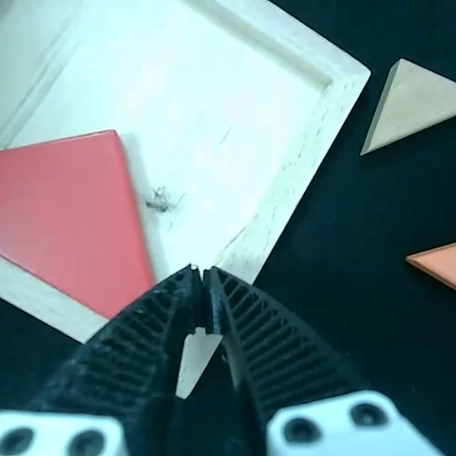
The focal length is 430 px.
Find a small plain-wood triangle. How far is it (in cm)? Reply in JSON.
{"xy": [419, 99], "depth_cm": 15.0}
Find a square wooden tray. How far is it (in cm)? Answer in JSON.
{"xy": [227, 100], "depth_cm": 15.0}
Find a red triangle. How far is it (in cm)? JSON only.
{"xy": [49, 204], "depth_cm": 14.0}
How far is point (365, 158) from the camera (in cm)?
15.4
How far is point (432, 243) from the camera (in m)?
0.16
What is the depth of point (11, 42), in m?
0.14
